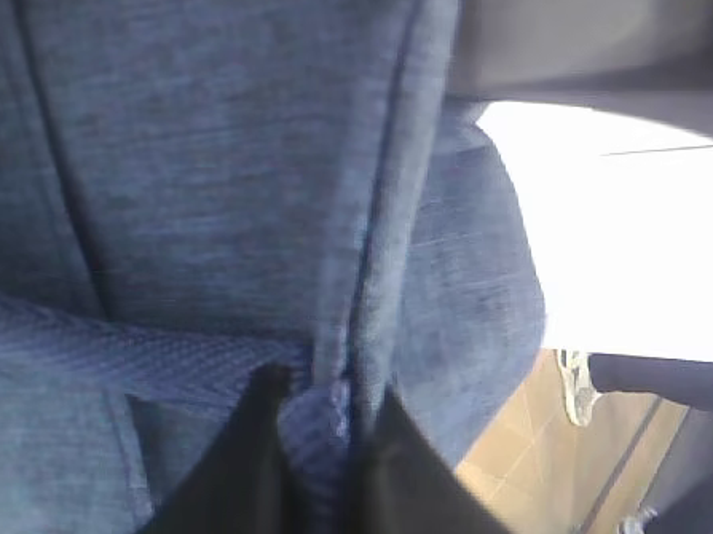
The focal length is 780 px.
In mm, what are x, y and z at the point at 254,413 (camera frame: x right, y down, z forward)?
(-13, 19, 101)

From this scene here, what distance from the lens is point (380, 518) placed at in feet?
0.26

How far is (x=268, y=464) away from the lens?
0.293 ft

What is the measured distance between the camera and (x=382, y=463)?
91 mm

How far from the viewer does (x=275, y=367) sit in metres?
0.12

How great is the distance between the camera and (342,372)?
10.0cm

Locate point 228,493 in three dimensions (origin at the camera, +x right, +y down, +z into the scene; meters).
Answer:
(-0.013, 0.024, 0.083)

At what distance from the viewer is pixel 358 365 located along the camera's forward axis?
10.1 cm

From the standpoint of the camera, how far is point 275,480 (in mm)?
88

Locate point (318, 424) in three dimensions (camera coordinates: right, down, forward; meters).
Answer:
(-0.005, 0.019, 0.094)

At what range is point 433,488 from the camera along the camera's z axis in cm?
8.6

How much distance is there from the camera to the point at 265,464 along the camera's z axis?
89mm
